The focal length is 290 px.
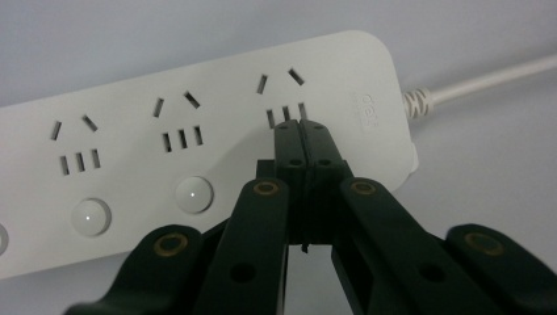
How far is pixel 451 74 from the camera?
0.470 feet

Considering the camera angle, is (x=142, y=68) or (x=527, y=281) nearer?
(x=527, y=281)

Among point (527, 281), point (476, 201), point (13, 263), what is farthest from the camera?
point (476, 201)

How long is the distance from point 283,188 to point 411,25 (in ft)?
0.405

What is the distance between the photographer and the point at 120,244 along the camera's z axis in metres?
0.112

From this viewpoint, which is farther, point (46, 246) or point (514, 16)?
point (514, 16)

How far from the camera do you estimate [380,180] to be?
112 mm

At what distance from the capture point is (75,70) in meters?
0.145

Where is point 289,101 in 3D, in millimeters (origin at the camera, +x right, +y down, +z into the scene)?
(4, -22, 113)

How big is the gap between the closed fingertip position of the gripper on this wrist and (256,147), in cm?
1.4

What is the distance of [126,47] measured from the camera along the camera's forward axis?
0.145 meters

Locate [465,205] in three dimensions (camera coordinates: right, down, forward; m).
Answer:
(0.094, 0.024, 0.142)

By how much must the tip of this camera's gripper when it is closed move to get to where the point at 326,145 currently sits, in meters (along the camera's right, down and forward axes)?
(0.010, 0.001, -0.022)

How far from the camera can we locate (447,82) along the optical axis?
0.143 m

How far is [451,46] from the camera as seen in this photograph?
0.143 meters

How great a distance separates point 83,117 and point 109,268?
0.257 ft

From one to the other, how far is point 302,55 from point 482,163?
0.107 metres

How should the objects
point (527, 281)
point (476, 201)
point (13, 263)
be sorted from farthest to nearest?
point (476, 201) > point (13, 263) > point (527, 281)

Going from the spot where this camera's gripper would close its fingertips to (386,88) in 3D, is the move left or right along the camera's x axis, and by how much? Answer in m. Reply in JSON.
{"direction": "right", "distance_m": 0.038}

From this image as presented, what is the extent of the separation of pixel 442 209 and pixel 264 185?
0.367ft

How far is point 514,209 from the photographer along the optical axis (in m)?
0.142

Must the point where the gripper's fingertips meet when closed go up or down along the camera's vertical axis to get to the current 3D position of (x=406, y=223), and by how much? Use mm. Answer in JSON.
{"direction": "down", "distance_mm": 18}

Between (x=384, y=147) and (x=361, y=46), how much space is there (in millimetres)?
41

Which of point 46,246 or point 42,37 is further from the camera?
point 42,37

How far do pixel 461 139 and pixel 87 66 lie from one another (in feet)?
0.637

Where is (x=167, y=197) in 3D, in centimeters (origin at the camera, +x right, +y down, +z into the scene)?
(-4.4, 1.6, 11.3)

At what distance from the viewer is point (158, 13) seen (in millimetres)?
145
